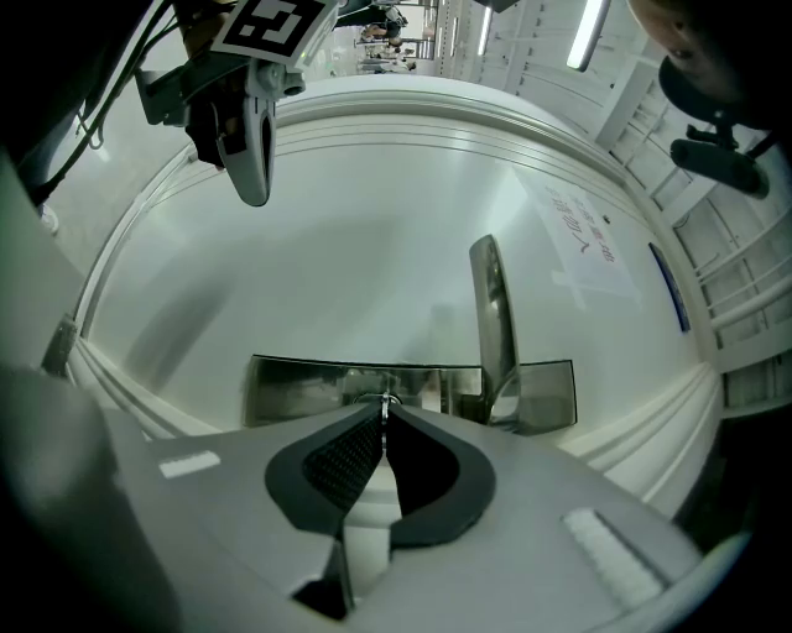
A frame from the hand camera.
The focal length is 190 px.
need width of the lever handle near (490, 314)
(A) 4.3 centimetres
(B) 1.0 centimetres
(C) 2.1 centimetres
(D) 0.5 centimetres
C
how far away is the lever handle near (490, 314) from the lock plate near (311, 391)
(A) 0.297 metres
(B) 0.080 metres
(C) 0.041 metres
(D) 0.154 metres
D
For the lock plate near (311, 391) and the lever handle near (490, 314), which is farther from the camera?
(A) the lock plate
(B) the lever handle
A
